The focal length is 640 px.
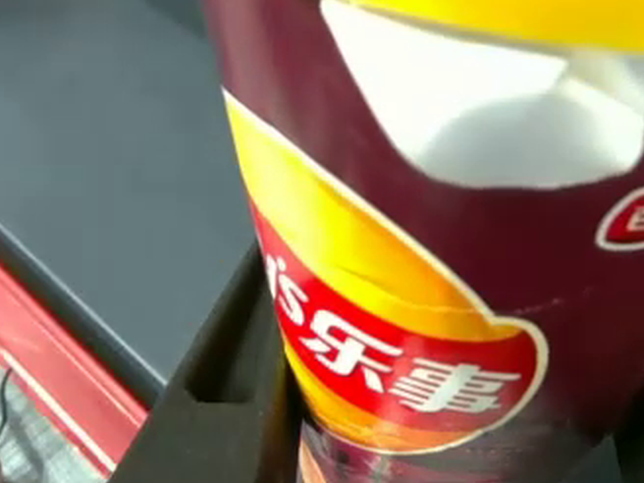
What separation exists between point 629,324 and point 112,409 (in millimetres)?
217

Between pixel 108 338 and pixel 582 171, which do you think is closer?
pixel 582 171

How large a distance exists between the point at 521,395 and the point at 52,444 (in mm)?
1209

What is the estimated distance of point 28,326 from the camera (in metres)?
0.27

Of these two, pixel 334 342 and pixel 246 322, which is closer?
pixel 334 342

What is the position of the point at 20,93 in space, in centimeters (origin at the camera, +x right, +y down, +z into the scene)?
(-14.2, -7.1, 32.8)

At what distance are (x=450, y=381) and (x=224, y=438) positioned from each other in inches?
1.16

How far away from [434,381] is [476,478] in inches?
1.05

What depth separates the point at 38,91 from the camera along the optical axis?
1.080 ft

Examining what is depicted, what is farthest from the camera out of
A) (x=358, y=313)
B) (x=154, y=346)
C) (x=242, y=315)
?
(x=154, y=346)

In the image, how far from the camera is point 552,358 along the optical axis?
0.212 ft

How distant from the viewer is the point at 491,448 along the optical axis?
8.0cm

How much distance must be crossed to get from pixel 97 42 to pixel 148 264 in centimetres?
14.6

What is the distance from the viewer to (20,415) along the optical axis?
3.808ft

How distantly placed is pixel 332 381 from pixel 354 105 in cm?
4.2

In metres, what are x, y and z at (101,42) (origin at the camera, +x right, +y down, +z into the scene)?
(-0.112, -0.103, 0.351)

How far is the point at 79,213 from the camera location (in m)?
0.28

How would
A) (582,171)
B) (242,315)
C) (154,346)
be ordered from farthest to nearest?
(154,346) → (242,315) → (582,171)

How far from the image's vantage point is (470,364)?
0.07 metres

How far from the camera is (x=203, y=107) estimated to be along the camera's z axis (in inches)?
12.72

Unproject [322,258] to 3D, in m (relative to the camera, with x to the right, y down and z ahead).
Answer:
(0.000, 0.002, 0.062)

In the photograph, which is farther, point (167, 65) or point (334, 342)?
point (167, 65)

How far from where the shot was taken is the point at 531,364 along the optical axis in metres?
0.07
